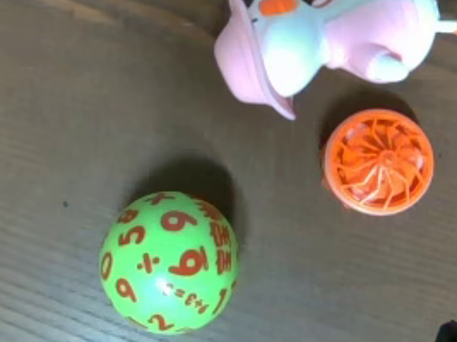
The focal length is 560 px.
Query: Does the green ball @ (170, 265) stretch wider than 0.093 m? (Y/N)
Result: N
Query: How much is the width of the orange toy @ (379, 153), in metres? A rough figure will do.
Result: 0.05 m
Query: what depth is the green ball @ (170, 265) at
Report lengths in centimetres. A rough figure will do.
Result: 23 cm
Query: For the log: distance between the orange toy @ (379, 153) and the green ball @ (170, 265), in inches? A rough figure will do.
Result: 5 in
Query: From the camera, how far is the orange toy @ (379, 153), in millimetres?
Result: 270 mm
